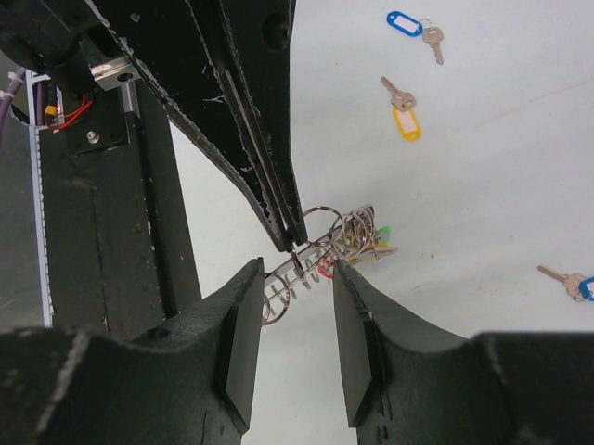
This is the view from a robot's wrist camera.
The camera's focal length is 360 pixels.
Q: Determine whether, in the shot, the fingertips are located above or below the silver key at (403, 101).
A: The fingertips appear below the silver key at (403, 101) in the shot.
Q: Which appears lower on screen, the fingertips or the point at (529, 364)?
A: The point at (529, 364) is lower in the image.
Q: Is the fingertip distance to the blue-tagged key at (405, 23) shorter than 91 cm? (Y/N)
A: Y
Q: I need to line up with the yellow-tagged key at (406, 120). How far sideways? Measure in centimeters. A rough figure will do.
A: The side-to-side move that centers the gripper on the yellow-tagged key at (406, 120) is 12 cm to the right.
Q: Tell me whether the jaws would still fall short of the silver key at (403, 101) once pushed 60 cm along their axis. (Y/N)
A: N
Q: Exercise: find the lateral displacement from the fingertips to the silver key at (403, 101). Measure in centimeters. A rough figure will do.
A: Taken left-right from the claw, the silver key at (403, 101) is located 12 cm to the right.
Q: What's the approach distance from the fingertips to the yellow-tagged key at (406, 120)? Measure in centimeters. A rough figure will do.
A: For the fingertips to be even with the yellow-tagged key at (406, 120), the arm must advance 28 cm.
